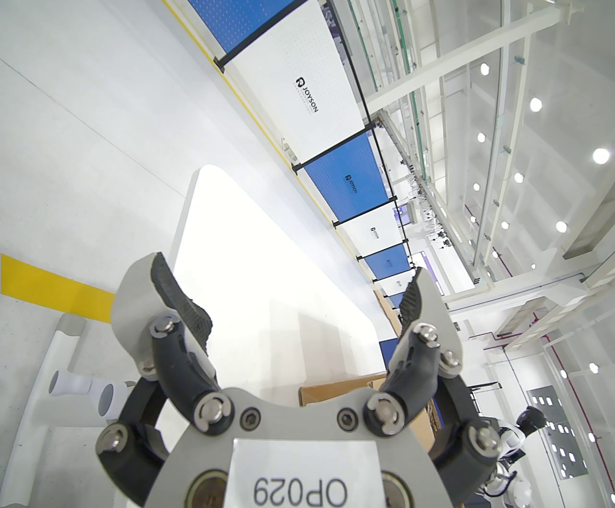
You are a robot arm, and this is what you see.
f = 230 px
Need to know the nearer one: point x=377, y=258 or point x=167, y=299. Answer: point x=167, y=299
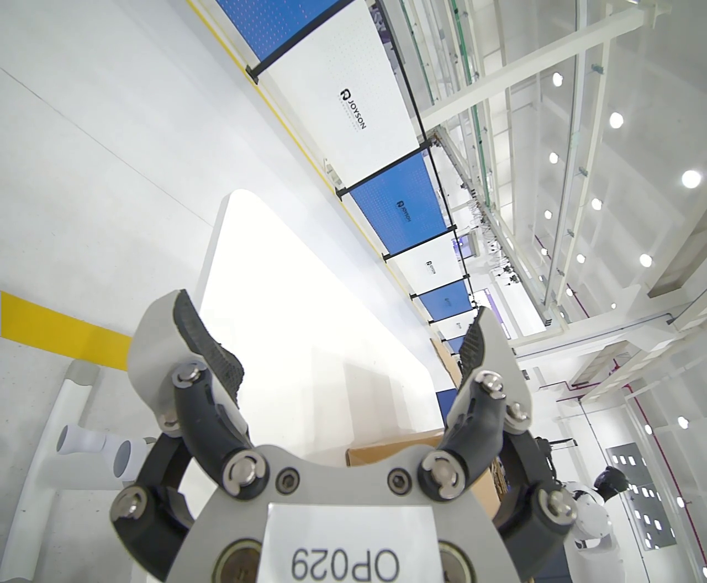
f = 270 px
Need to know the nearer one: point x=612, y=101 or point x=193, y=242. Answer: point x=193, y=242
